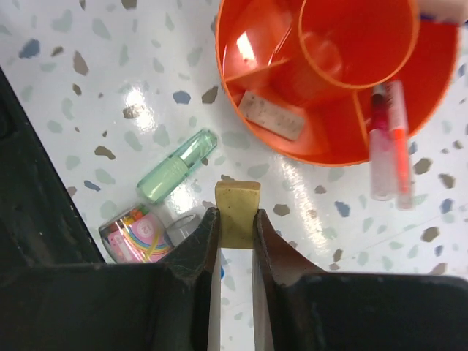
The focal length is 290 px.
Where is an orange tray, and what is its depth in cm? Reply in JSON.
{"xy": [256, 44], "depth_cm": 24.5}
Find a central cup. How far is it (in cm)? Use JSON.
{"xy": [351, 36], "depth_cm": 20.2}
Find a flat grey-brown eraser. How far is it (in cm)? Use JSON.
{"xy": [270, 115], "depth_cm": 22.9}
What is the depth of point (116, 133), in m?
0.264
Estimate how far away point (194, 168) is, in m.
0.262
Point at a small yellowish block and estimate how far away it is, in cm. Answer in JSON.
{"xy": [238, 196], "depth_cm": 13.4}
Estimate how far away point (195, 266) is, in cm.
7.8
